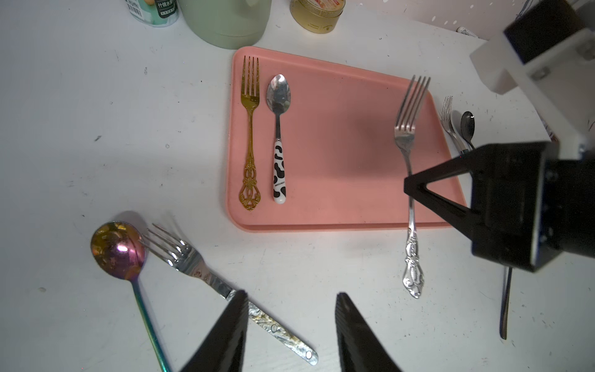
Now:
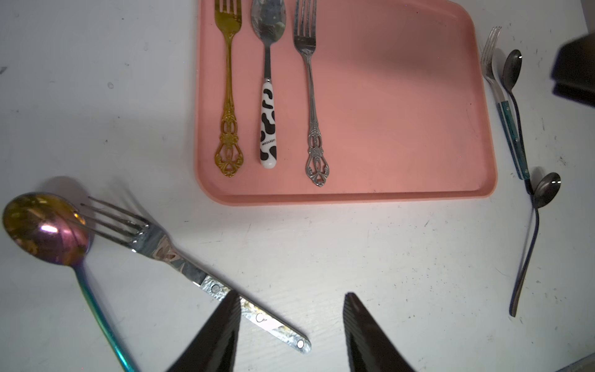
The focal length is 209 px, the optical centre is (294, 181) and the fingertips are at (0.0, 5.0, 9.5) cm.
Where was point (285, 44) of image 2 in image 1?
[290, 114]
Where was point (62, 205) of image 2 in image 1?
[132, 230]
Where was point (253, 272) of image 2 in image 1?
[268, 290]
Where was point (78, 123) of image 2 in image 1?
[144, 172]
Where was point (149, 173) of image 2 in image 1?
[190, 208]
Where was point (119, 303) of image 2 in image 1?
[162, 312]
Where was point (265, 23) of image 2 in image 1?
[276, 101]
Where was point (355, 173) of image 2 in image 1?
[348, 207]
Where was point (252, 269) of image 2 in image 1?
[267, 286]
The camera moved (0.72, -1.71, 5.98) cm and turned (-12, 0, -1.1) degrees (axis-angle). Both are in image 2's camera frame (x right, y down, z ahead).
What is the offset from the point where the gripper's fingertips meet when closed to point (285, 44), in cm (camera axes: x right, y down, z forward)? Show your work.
Same point in image 1: (290, 114)
Lens distortion: small, but non-square pixels can throw off triangulation
Depth by eye ≈ 23.2 cm
Right of the camera ≈ -0.9 cm
Down from the camera ≈ -14.3 cm
Offset = (right, down, depth) − fingertips = (-0.9, -14.3, 23.2) − (0.0, 5.0, 9.5) = (-0.9, -19.3, 13.7) cm
Is that point where the fingertips would close? no
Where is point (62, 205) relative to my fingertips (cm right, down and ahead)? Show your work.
Same point in image 1: (132, 230)
Lens distortion: small
With the camera's turn undone = (132, 230) rotated by (12, 0, 1.1) degrees = (136, 182)
Shift in x = 136 − 62 = 74 px
Pixels from centre = 136 − 294 = -158 px
Depth = (focal length × move right − pixels from centre × move ahead) / shift = (209 × 0.72 − (-158) × 5.98) / 74 = (150.48 − (-944.84)) / 74 = 1095.32 / 74 = 14.8 cm
Right of the camera = (x − centre x) × depth / focal length = (62 − 294) × 14.8 / 209 = -16.4 cm
Down from the camera = (y − centre y) × depth / focal length = (205 − 181) × 14.8 / 209 = 1.7 cm
Offset = (right, down, depth) − fingertips = (-16.4, 1.7, 14.8) − (0.0, 5.0, 9.5) = (-16.4, -3.3, 5.3) cm
Is that point where the fingertips would close? no
